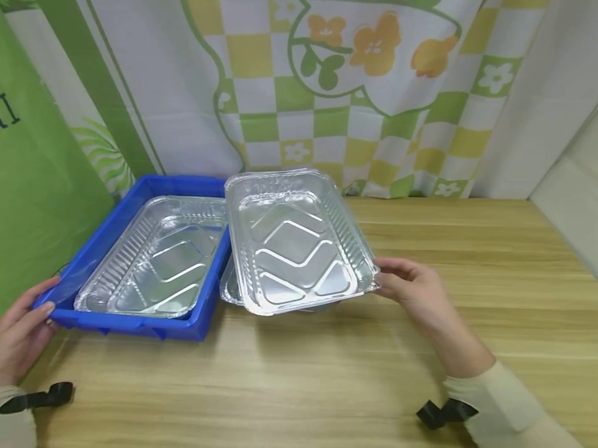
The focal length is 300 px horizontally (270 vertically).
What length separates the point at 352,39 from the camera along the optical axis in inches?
19.23

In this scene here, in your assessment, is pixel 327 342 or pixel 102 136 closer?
pixel 327 342

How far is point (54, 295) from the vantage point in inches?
18.18

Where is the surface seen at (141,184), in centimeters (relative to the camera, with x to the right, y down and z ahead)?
(-34.5, -9.6, 66.1)

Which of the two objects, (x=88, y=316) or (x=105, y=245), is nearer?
(x=88, y=316)

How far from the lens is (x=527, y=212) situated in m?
0.715

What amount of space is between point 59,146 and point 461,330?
0.719 m

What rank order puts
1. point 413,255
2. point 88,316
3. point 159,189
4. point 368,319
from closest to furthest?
1. point 88,316
2. point 368,319
3. point 413,255
4. point 159,189

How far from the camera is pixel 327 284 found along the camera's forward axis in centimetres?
48.5

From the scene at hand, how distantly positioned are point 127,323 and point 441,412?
0.429 m

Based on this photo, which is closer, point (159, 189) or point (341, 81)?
point (341, 81)

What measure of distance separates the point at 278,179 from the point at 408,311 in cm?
36.3

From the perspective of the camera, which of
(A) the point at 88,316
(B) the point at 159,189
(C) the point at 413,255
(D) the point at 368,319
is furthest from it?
(B) the point at 159,189

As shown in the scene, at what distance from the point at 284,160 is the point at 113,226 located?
37.8 centimetres

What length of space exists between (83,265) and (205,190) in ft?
0.909

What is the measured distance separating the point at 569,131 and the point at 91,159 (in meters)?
1.039

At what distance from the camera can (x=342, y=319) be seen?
1.679 feet

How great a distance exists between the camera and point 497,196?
0.749m

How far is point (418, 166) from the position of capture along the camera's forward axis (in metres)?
0.720

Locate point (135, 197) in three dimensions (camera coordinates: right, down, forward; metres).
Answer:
(-0.347, -0.062, 0.639)

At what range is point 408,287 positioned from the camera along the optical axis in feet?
1.287

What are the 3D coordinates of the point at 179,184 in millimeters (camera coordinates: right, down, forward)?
(-269, -99, 678)

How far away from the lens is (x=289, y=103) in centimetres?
57.0
